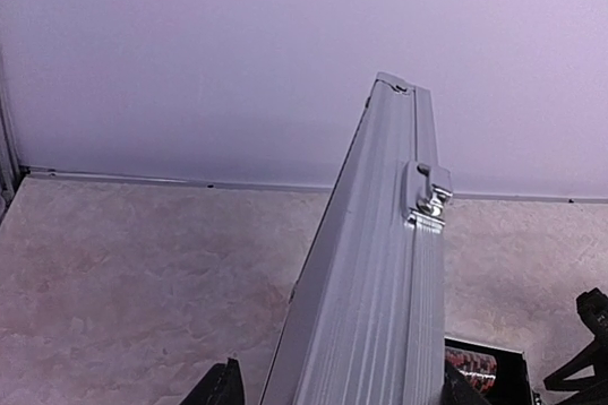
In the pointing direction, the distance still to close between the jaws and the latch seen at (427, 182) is 0.05 m.
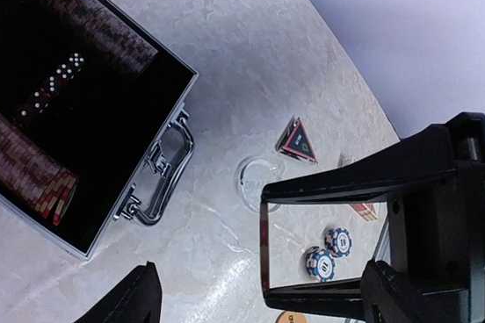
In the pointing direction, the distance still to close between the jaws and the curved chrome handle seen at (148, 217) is 0.12 m.
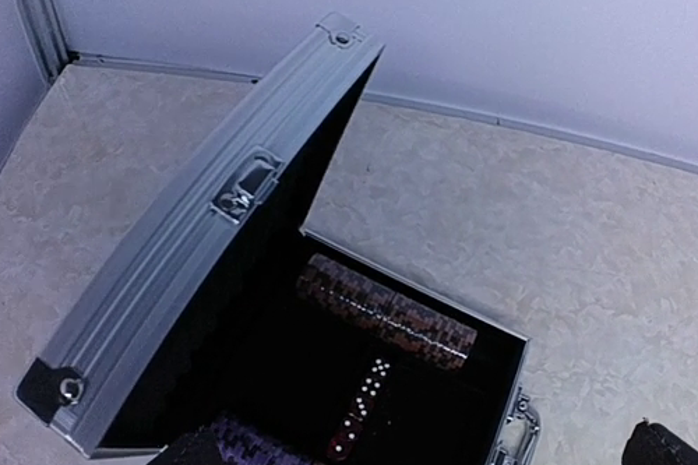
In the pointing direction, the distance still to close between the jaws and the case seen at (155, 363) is 0.04 m.
